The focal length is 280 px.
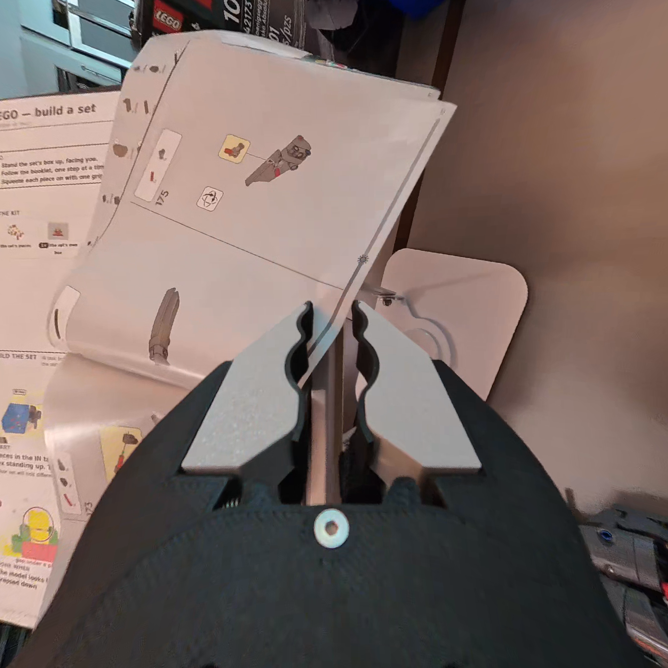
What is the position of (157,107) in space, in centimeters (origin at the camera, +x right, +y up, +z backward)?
(-13.1, 16.8, -20.8)

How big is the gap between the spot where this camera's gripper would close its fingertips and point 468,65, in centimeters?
30.7

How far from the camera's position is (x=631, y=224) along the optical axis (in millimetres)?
189

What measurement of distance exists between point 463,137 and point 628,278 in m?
0.20

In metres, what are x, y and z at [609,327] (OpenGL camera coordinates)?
(0.195, 0.004, -0.198)

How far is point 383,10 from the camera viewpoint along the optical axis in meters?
0.32

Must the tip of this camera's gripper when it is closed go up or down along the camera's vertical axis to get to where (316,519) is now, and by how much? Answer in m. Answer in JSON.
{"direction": "down", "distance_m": 0.049}

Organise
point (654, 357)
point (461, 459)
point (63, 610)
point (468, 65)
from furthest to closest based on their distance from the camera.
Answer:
1. point (468, 65)
2. point (654, 357)
3. point (461, 459)
4. point (63, 610)

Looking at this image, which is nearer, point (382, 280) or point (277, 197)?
point (277, 197)

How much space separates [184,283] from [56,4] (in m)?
8.00

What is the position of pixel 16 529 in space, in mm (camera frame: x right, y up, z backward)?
(-265, -163, -234)

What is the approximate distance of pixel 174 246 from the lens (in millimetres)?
185

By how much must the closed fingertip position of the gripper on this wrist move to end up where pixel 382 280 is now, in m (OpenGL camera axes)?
(0.063, 0.054, -0.215)

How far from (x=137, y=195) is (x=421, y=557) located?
0.26 metres

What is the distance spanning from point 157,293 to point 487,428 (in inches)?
7.44

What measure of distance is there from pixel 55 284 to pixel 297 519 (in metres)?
0.28

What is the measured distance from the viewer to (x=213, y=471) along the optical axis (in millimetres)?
62

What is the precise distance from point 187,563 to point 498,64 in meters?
0.39

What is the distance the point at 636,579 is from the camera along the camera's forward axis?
15.7 centimetres

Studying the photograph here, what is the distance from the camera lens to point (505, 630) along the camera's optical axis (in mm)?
39

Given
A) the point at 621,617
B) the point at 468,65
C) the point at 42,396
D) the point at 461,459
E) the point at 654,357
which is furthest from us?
the point at 468,65

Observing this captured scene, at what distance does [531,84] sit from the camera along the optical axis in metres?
0.23

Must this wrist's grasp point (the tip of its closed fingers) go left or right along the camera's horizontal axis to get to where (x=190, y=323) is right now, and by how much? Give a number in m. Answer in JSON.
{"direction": "left", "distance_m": 0.085}

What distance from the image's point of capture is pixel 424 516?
0.05 metres

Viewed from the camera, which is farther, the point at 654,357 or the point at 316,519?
the point at 654,357

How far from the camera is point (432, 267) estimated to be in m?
0.31

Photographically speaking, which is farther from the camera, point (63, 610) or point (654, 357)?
point (654, 357)
